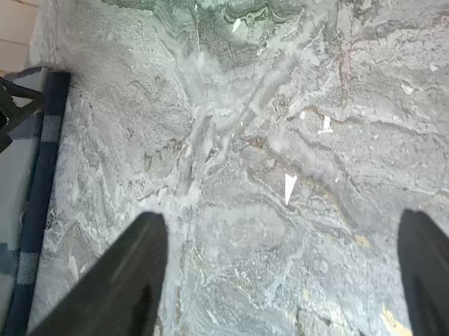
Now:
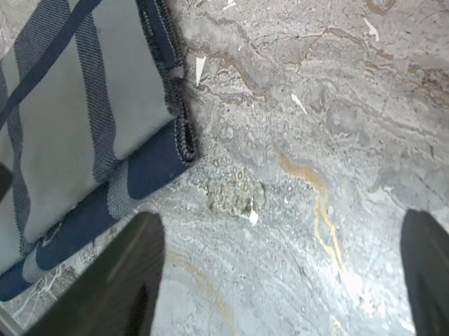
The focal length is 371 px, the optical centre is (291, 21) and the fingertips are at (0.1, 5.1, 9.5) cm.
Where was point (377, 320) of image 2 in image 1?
out of view
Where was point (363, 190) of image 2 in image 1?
out of view
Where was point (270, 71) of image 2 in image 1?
[373, 216]
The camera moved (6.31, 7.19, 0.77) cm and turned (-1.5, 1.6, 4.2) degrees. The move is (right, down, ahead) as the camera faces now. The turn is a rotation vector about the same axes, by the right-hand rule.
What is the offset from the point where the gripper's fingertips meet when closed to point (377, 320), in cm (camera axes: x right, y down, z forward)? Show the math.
Match in image 1: out of view, so can't triangulate
Estimated depth ~ 16.2 cm
Right of the camera ~ 3.8 cm
Down from the camera ~ 12.2 cm
Offset = (right, down, depth) - fingertips = (3.8, 12.2, 16.2) - (0.1, 5.1, 9.5) = (3.7, 7.1, 6.7) cm
Is that point where the fingertips would close? no
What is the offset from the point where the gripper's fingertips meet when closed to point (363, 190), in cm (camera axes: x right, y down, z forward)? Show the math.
Match in image 1: out of view, so can't triangulate
Estimated depth ~ 17.5 cm
Right of the camera ~ 3.4 cm
Down from the camera ~ 7.5 cm
Offset = (right, down, depth) - fingertips = (3.4, 7.5, 17.5) - (0.1, 5.1, 9.5) = (3.3, 2.4, 8.0) cm
Is that point where the fingertips would close? no
